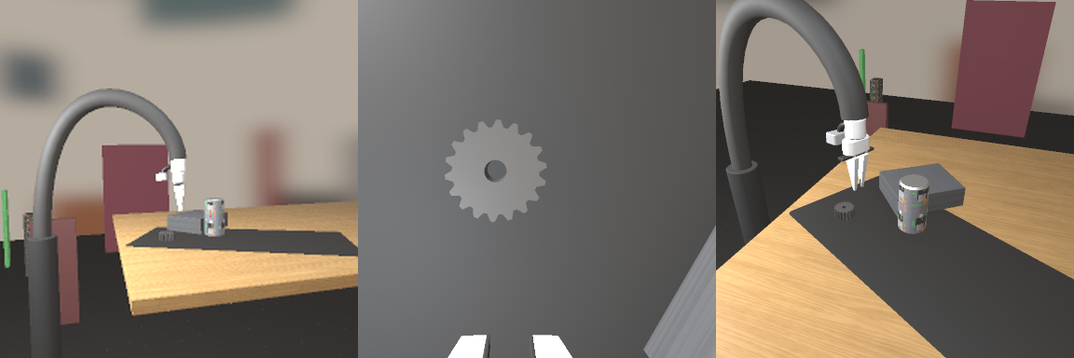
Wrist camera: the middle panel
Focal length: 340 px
I need to line up with the gear @ (474, 171). How far sideways?
left by 1.6 cm
For the gripper to line up with the gear @ (474, 171), what vertical move in the tool frame is needed?
up by 4.8 cm
Tell me the along-axis distance from the gripper's tips to the gear @ (474, 171).
6.7 cm
